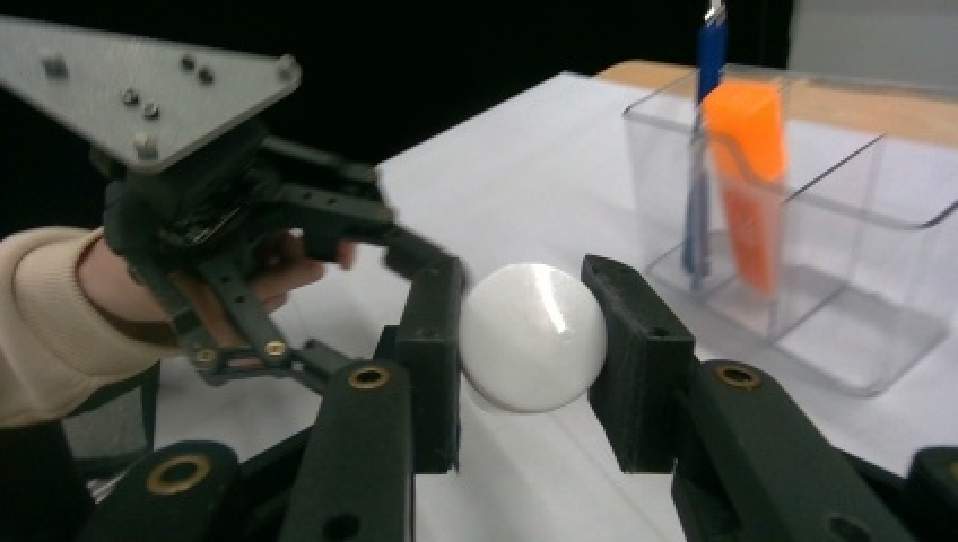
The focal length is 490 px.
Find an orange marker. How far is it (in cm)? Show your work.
Location: (744, 102)
Edges: (738, 83), (761, 291)
Apparent size = sqrt((761 - 738)^2 + (291 - 83)^2) = 209 px
True size ≈ 8.9 cm
Depth = focal length * true size / apparent size = 490 * 8.9 / 209 = 20.9 cm
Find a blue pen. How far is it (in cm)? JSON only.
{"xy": [712, 32], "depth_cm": 23.6}
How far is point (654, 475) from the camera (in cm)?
19.7
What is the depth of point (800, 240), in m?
0.18
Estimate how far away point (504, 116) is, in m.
0.54
